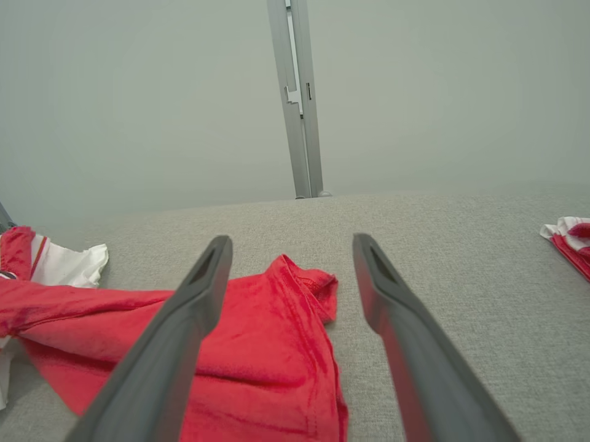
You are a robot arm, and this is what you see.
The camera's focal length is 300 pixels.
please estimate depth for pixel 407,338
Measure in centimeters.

It's 7.2 centimeters away.

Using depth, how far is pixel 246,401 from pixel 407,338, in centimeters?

16.3 centimeters or so.

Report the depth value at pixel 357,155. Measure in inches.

Its depth is about 24.6 inches.

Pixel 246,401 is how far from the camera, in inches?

The depth is 7.6 inches.

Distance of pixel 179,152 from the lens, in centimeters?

It's roughly 67.5 centimeters from the lens.

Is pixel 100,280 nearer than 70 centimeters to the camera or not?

yes

